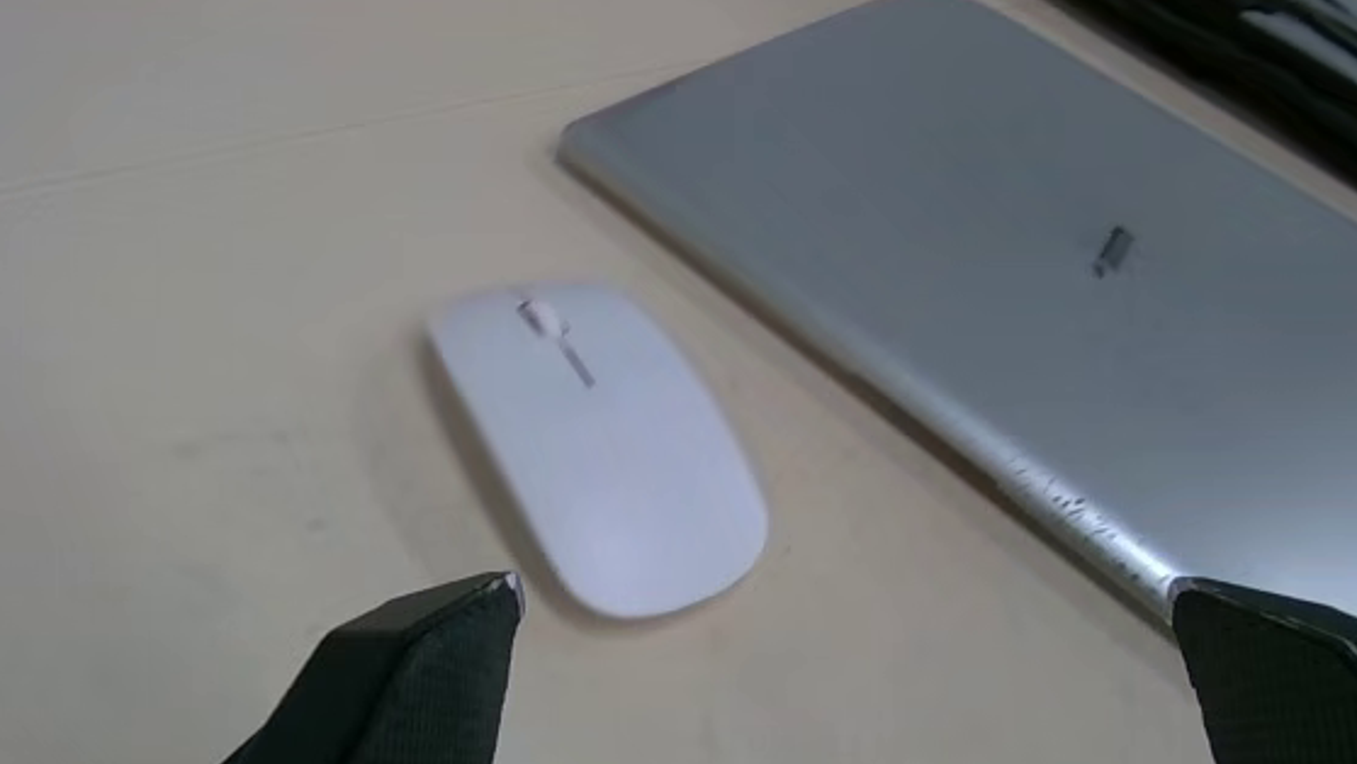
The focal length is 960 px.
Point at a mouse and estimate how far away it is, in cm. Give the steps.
Position in the image: (599, 448)
Edges: (509, 491), (704, 385)
Apparent size = sqrt((704 - 509)^2 + (491 - 385)^2) = 222 px
True size ≈ 5.2 cm
Distance = focal length * true size / apparent size = 960 * 5.2 / 222 = 22.5 cm
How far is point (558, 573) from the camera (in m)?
0.20
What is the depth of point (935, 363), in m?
0.25
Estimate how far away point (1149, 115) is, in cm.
37.0
